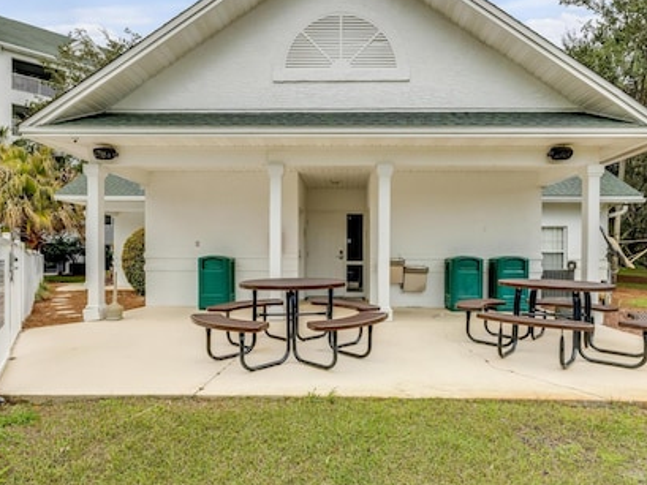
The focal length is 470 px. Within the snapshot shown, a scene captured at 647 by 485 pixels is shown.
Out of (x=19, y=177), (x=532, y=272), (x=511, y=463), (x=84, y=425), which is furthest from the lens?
(x=19, y=177)

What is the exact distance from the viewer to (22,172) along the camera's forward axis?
13235 millimetres

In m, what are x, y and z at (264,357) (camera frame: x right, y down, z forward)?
(-0.72, 1.42, 5.83)

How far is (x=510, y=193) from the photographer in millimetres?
9928

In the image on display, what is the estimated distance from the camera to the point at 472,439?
141 inches

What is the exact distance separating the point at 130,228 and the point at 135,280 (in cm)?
191

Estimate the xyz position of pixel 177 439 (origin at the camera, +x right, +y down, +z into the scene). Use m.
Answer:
(-1.10, 1.49, 3.61)

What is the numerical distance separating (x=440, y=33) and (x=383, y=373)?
6.35 meters

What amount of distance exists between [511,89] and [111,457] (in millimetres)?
8208

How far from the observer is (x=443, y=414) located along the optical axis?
406cm

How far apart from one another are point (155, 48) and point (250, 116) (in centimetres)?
192

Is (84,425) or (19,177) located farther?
(19,177)

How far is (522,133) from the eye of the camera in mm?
7222

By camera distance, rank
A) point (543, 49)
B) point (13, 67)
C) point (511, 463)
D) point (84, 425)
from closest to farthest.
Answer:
point (511, 463)
point (84, 425)
point (543, 49)
point (13, 67)

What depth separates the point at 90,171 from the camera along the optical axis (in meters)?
8.24

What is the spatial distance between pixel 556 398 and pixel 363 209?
7.43 meters

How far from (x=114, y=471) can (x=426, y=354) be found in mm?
3975

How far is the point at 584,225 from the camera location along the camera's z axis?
8.01m

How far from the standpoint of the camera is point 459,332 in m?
7.47

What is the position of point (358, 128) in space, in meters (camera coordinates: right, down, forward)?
(0.56, -1.81, 7.31)

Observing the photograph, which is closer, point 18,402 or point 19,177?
point 18,402

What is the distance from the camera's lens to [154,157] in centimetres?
818

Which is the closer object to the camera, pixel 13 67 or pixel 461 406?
pixel 461 406
